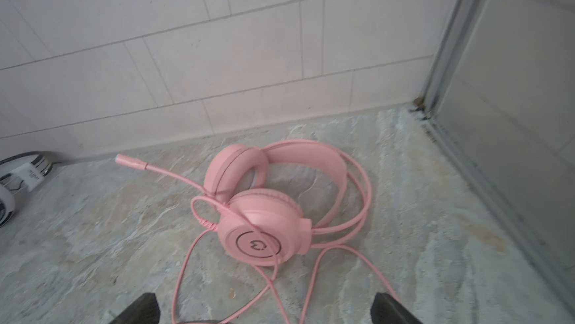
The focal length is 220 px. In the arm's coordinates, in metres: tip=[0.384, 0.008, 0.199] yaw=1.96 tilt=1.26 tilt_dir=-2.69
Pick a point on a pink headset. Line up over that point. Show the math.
Pink headset: at (262, 237)
Spot straight below the gripper: below the picture
Error right in the picture ≈ -0.018 m
Error up in the picture ≈ 0.093 m
Picture right, in the arm's axes = (cos(yaw), sin(yaw)) = (cos(1.96), sin(1.96)) = (-0.379, 0.925)
Picture up, in the arm's axes = (-sin(yaw), cos(yaw)) = (-0.925, -0.379)
Move = error right × picture right + error up × picture up = -0.018 × (-0.379, 0.925) + 0.093 × (-0.925, -0.379) = (-0.079, -0.052) m
Target = tip + move = (0.384, 0.008) + (-0.079, -0.052) = (0.305, -0.044) m
Distance to move = √((-0.079)² + (-0.052)²) = 0.095 m
Already lined up (within 0.02 m)? 0.095 ≥ 0.02, so no
